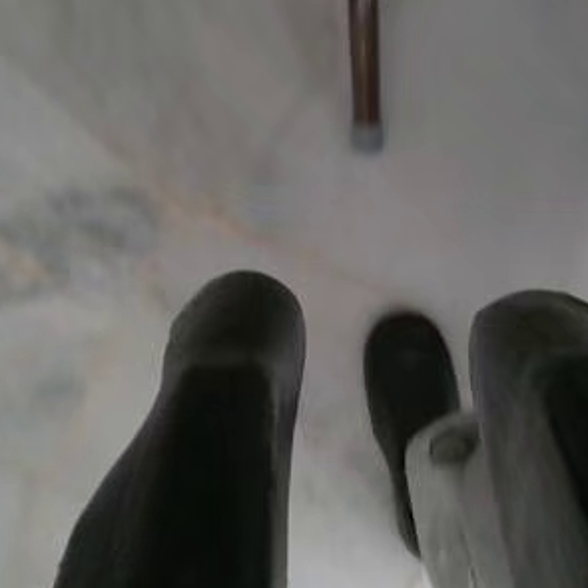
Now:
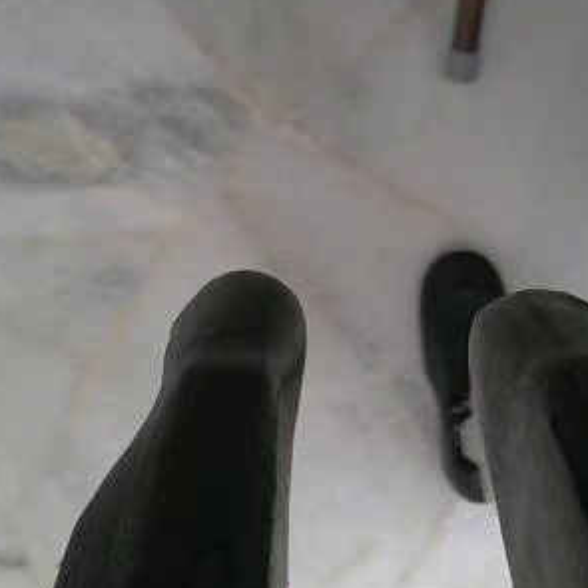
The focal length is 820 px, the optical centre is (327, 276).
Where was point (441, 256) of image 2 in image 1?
[379, 322]
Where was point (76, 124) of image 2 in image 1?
out of view
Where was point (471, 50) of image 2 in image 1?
[374, 120]
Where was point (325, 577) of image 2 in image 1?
out of view
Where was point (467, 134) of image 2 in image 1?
[382, 202]
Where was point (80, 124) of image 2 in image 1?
[1, 241]
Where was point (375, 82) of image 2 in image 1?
[286, 163]
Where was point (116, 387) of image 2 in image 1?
[69, 498]
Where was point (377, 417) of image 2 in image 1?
[333, 492]
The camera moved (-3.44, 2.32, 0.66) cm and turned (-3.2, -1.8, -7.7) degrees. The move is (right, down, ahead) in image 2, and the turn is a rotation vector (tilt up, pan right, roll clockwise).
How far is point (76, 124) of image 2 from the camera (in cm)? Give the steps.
Match in image 1: out of view, so can't triangulate
Depth: about 63.8 cm
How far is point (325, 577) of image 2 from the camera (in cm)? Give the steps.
Match in image 1: out of view, so can't triangulate
Depth: about 64.8 cm
